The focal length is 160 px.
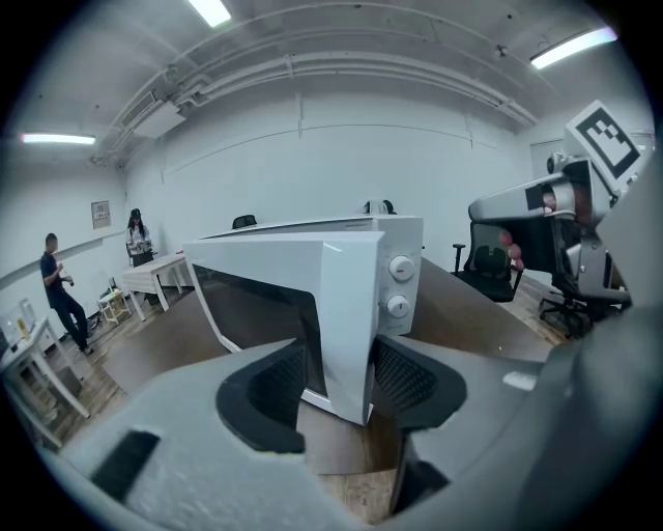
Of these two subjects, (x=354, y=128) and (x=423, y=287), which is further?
(x=354, y=128)

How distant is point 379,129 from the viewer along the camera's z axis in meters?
1.603

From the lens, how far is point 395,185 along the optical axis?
1.826 m

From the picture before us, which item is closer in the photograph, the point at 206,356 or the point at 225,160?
the point at 206,356

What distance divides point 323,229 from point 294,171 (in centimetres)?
195.0

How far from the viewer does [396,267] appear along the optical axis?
244 mm

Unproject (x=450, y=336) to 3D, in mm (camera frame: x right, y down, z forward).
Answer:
(258, 168, 288)

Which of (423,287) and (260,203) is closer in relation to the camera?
(423,287)

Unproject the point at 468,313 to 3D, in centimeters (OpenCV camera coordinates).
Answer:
(36.4, 14.1, 34.1)

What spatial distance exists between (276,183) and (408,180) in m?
1.726

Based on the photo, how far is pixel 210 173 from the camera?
1749 mm

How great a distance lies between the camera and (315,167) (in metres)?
1.773

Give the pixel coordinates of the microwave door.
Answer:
[263,301]

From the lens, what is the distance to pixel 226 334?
0.675ft

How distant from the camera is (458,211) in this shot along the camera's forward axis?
1.898 meters

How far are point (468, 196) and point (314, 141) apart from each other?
91.46 inches

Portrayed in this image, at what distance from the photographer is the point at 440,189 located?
1.816m

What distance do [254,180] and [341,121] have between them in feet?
4.482
